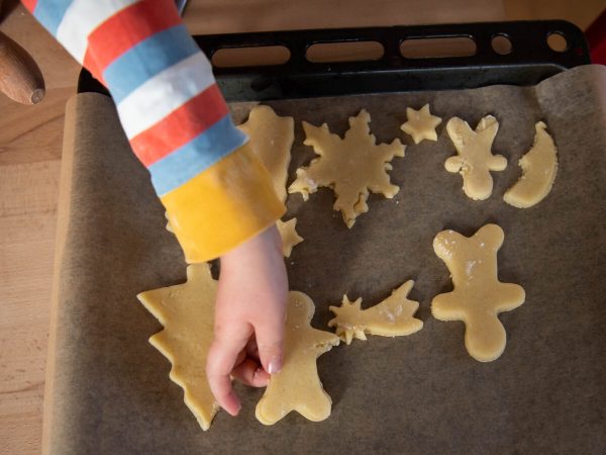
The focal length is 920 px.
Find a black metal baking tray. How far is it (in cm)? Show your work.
Pixel: (393, 65)
Opposite edges: (78, 85), (587, 49)
Span in pixels = √((587 − 78)² + (85 − 49)²) = 510 px
Physical span ≈ 45.1 cm
Depth = focal length × physical span ÷ span in pixels = 920 × 45.1 ÷ 510 = 81.4 cm
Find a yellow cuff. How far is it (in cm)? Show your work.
Pixel: (222, 206)
Opposite edges: (178, 239), (268, 173)
Span in pixels = √((268 − 178)² + (239 − 173)²) = 112 px
Physical span ≈ 7.1 cm
Depth = focal length × physical span ÷ span in pixels = 920 × 7.1 ÷ 112 = 58.3 cm
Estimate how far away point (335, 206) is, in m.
0.792
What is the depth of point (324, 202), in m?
0.799
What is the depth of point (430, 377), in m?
0.743
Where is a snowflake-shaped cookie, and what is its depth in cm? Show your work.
Pixel: (347, 166)
Opposite edges: (297, 173), (403, 155)
Span in pixels = √((403 − 297)² + (173 − 155)²) = 108 px
Physical span ≈ 9.4 cm
Depth = focal length × physical span ÷ span in pixels = 920 × 9.4 ÷ 108 = 80.1 cm
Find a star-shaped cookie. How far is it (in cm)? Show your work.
Pixel: (421, 124)
Opposite edges: (406, 112), (436, 137)
Span in pixels = √((436 − 406)² + (137 − 112)²) = 39 px
Physical span ≈ 3.4 cm
Depth = focal length × physical span ÷ span in pixels = 920 × 3.4 ÷ 39 = 80.2 cm
